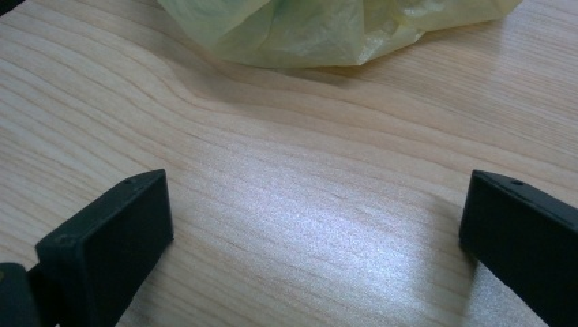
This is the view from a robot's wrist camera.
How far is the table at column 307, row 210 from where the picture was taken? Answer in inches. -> 4.1 inches or so.
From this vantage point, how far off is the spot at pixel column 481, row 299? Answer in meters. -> I'd estimate 0.092 meters.
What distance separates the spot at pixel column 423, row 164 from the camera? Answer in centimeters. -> About 11.1 centimeters from the camera.
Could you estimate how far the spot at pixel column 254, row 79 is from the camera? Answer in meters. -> I'd say 0.129 meters.
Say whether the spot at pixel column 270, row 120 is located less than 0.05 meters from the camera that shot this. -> No
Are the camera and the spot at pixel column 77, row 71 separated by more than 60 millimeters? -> Yes
